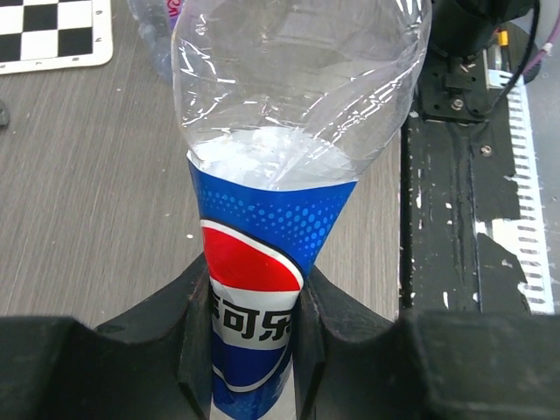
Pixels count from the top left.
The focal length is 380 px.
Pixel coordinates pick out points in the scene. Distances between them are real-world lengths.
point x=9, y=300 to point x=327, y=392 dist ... 13.3 inches.
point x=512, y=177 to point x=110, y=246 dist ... 15.3 inches.
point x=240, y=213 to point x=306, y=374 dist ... 1.6 inches.
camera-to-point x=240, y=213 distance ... 3.6 inches.
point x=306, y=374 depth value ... 3.5 inches.
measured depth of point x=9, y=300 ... 12.0 inches.
